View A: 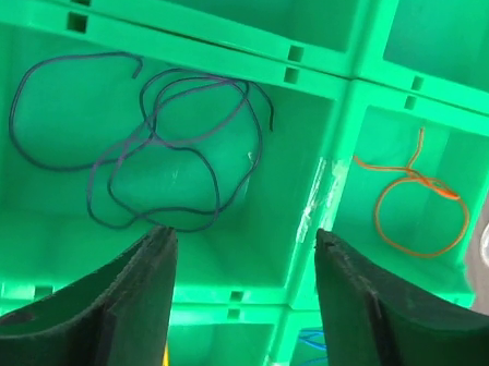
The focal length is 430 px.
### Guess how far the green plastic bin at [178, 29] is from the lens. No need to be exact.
Depth: 17 cm.

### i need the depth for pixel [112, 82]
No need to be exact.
I'd estimate 24 cm.

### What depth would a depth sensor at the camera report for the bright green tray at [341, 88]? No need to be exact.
That's 20 cm.

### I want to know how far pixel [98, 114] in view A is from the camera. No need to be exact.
Looks like 24 cm.

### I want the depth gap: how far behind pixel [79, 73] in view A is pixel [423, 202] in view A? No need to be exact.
My estimate is 10 cm.

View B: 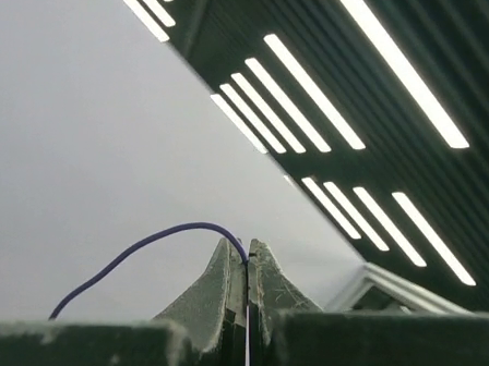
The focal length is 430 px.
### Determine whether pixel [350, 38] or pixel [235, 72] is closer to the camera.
Pixel [350, 38] is the nearer one.

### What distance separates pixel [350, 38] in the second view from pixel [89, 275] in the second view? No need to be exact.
Just about 183 cm.

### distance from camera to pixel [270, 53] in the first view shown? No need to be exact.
Estimated at 18 cm.

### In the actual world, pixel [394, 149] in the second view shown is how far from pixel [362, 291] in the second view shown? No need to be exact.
193 cm

